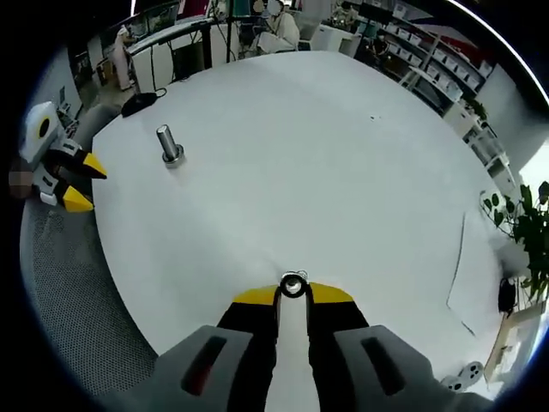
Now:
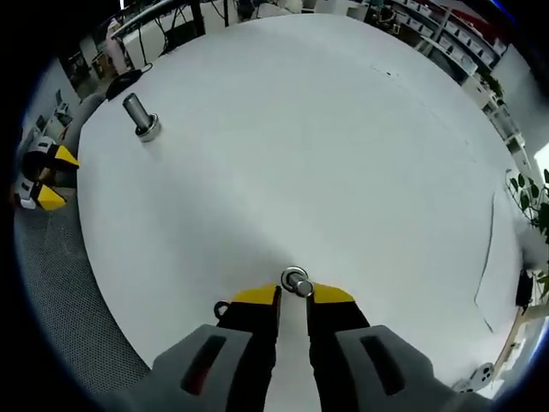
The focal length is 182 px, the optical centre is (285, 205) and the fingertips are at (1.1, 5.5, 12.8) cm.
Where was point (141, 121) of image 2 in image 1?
[170, 151]
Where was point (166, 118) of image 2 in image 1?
[188, 149]
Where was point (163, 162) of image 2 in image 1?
[186, 188]
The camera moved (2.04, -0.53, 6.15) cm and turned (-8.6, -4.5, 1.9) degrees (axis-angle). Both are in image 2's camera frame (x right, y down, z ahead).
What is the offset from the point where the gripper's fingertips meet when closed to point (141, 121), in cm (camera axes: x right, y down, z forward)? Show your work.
Match in image 1: (170, 151)
Lens distortion: too large to triangulate
Depth ≈ 14.8 cm
Right of the camera ≈ -17.3 cm
Down from the camera ≈ -10.0 cm
Offset = (right, down, depth) - fingertips = (-17.3, -10.0, 14.8) - (1.1, 5.5, 12.8) = (-18.4, -15.5, 2.0) cm
Between the fingers? no
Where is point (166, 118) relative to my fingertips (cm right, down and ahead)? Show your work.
Match in image 1: (188, 149)
Lens distortion: too large to triangulate
Depth ≈ 18.7 cm
Right of the camera ≈ -16.1 cm
Down from the camera ≈ -11.7 cm
Offset = (right, down, depth) - fingertips = (-16.1, -11.7, 18.7) - (1.1, 5.5, 12.8) = (-17.2, -17.2, 5.9) cm
Between the fingers? no
